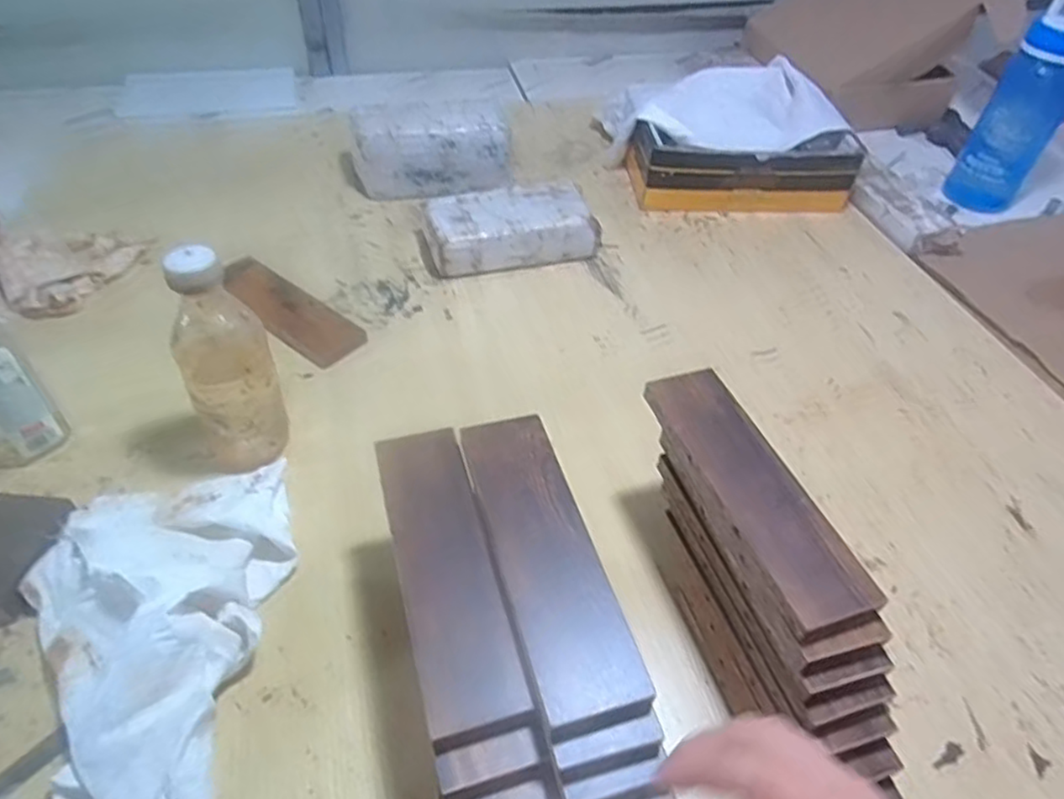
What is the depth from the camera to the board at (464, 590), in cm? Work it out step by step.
Edge pixels: (403, 436), (485, 734)
True size across the view ≈ 19.8 cm
Size in pixels = √((485 − 403)² + (734 − 436)²) = 309 px
Focal length ≈ 670 px
Depth = focal length × true size / size in pixels = 670 × 19.8 / 309 = 42.9 cm
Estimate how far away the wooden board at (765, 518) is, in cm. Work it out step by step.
Edge pixels: (655, 380), (839, 625)
True size across the view ≈ 21.4 cm
Size in pixels = √((839 − 655)² + (625 − 380)²) = 306 px
Depth = focal length × true size / size in pixels = 670 × 21.4 / 306 = 46.9 cm
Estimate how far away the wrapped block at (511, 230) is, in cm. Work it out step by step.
Edge pixels: (426, 242), (597, 219)
True size across the view ≈ 22.0 cm
Size in pixels = √((597 − 426)² + (242 − 219)²) = 173 px
Depth = focal length × true size / size in pixels = 670 × 22.0 / 173 = 85.2 cm
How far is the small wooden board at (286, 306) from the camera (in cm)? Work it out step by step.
Edge pixels: (223, 268), (350, 353)
True size across the view ≈ 17.6 cm
Size in pixels = √((350 − 223)² + (353 − 268)²) = 153 px
Depth = focal length × true size / size in pixels = 670 × 17.6 / 153 = 77.1 cm
